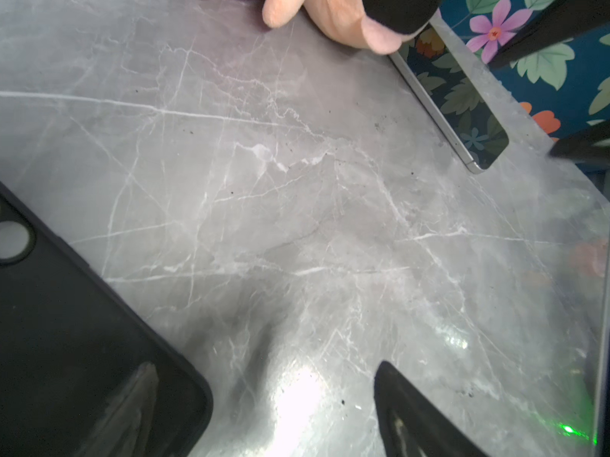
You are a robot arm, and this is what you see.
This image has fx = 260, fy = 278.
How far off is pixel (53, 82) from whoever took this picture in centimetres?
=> 12.0 cm
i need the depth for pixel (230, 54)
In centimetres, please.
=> 17.6 cm
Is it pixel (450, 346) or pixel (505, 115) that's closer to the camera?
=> Pixel (450, 346)
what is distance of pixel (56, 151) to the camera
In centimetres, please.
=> 11.2 cm
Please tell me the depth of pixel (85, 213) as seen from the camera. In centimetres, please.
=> 11.2 cm
